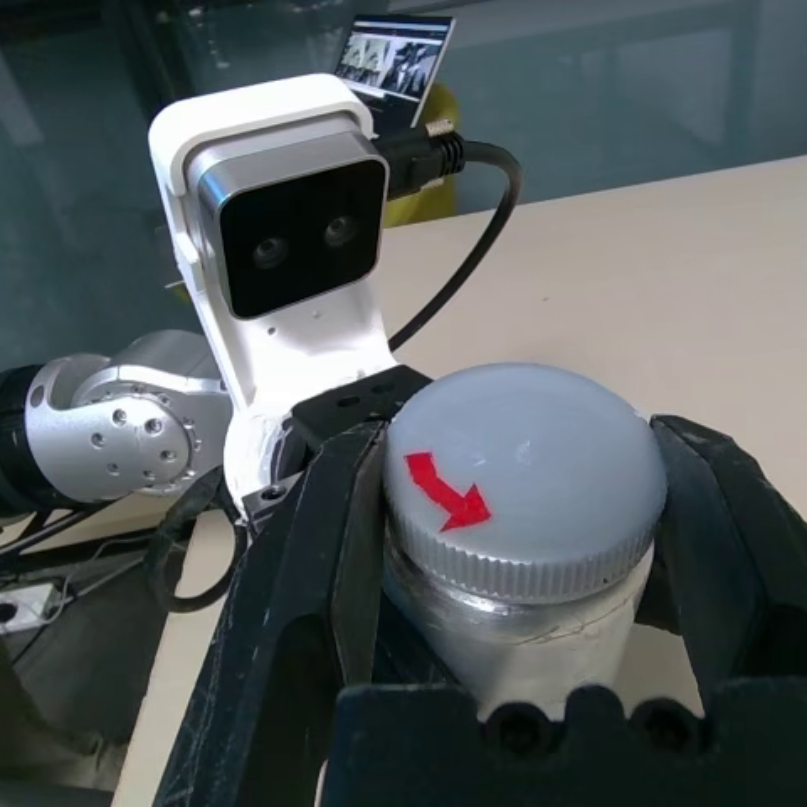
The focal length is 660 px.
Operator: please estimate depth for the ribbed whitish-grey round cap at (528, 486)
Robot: The depth is 10.9 cm.
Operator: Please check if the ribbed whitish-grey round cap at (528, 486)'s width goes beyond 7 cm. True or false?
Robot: false
